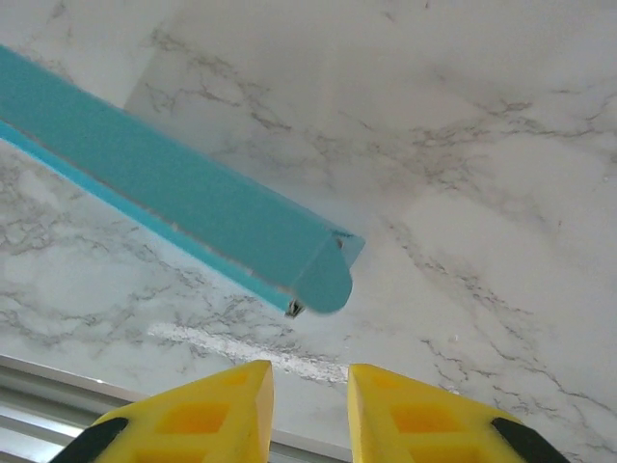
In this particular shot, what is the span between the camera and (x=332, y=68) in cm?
24.9

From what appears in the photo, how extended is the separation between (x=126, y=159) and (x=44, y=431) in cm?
28.5

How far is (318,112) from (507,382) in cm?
21.1

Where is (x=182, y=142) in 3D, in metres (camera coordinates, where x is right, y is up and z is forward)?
(-0.090, 0.066, 0.270)

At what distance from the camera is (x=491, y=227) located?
0.23 m

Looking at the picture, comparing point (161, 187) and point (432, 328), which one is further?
point (432, 328)

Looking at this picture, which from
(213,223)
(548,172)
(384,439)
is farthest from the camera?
(548,172)

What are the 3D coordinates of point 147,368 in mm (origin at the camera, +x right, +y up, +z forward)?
(-120, -100, 281)

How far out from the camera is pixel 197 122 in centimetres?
26.8

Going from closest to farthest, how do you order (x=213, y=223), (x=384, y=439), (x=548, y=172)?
(x=384, y=439) → (x=213, y=223) → (x=548, y=172)

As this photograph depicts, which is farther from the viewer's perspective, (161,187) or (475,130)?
(475,130)

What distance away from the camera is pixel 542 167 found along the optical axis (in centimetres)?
22.9

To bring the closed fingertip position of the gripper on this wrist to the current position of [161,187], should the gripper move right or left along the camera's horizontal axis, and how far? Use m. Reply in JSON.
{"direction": "left", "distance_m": 0.054}

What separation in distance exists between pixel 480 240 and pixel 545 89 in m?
0.10

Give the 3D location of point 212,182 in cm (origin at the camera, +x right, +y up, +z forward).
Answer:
(-3.5, 1.9, 13.9)

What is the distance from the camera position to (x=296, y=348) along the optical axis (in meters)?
0.26

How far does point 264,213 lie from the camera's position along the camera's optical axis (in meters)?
0.14

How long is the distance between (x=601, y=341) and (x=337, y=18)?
260 millimetres

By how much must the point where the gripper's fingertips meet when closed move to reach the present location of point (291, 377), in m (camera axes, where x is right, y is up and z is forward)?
(-0.012, -0.063, 0.168)

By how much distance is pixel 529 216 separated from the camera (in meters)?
0.23

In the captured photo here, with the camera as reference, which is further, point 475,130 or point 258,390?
point 475,130

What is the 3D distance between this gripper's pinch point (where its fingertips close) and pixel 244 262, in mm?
49

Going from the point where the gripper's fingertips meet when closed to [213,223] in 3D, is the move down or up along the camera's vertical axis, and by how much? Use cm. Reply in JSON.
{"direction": "up", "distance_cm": 4.0}

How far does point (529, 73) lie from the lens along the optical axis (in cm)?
22.8

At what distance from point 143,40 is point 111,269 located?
0.17 meters

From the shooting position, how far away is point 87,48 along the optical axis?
0.923 feet

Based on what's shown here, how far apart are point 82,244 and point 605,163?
35.8 cm
